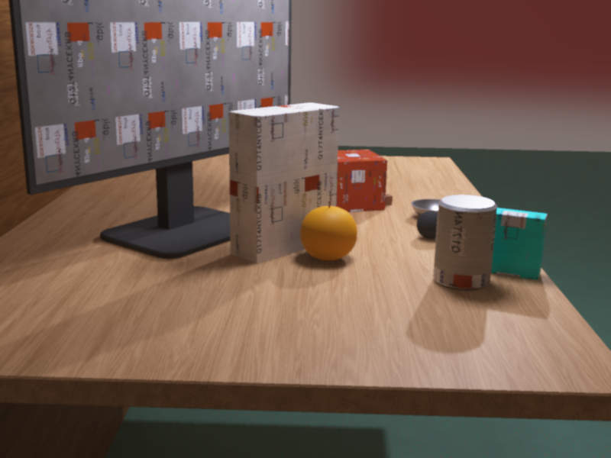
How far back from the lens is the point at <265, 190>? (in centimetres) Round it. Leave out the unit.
100
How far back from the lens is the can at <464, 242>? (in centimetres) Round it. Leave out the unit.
91
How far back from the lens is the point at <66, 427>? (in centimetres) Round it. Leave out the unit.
144
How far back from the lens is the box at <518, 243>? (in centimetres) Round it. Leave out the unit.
97
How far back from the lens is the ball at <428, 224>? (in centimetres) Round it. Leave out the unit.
112
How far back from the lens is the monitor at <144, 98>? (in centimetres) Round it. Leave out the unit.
104
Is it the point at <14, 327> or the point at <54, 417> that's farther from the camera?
point at <54, 417>
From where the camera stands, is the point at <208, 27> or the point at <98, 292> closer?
point at <98, 292>
